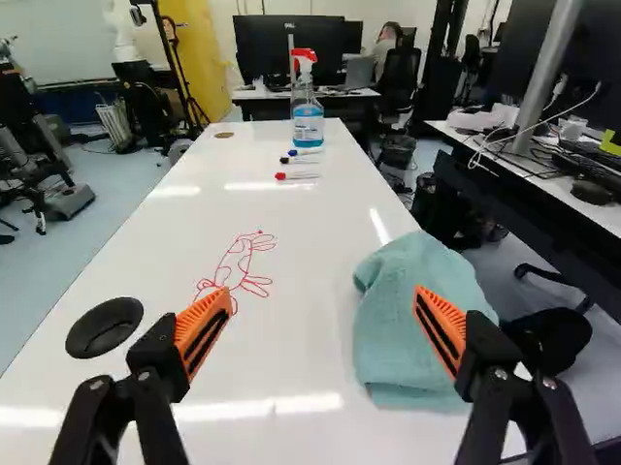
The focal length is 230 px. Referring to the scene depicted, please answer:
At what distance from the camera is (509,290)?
1.296m

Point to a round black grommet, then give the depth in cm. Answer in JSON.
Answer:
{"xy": [106, 325], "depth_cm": 29.5}

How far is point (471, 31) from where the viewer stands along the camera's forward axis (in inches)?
161.30

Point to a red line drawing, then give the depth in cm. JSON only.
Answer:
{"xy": [236, 266], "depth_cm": 37.7}

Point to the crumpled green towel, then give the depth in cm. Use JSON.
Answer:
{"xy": [403, 309], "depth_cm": 24.2}

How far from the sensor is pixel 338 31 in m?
1.691

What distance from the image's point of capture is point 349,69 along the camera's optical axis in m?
2.082

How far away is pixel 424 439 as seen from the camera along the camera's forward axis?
0.684 ft

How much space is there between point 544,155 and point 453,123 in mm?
372

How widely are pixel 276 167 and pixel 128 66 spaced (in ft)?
9.405

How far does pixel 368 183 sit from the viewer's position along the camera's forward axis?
60.2 cm

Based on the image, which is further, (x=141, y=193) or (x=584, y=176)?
(x=141, y=193)

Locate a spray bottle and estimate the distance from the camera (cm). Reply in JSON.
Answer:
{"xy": [308, 111], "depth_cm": 74.0}

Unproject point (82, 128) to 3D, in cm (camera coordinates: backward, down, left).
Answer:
(-368.1, -187.3, 388.8)

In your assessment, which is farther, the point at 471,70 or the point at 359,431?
the point at 471,70

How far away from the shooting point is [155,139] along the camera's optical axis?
305.6cm

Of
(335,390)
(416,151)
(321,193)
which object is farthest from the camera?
(416,151)

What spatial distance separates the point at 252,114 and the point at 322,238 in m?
1.710

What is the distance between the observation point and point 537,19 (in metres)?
0.654

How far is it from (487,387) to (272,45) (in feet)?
7.202

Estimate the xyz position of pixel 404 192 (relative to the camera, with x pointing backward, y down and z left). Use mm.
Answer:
(-2143, -461, -780)
